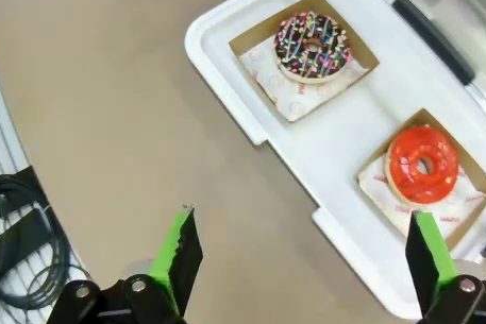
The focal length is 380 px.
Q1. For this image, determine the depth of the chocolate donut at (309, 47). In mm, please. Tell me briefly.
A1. I'd estimate 469 millimeters.

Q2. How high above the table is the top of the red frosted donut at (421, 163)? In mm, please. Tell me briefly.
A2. Its top is 38 millimeters up.

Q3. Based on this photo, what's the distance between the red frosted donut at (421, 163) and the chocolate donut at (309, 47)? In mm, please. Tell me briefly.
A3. Close to 197 millimeters.

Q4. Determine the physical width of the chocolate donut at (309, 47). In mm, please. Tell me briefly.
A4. That'd be about 90 millimeters.

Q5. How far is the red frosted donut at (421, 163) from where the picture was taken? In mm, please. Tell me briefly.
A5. 447 millimeters, roughly.

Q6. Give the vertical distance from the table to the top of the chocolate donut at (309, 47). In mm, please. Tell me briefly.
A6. Its top is 42 millimeters up.

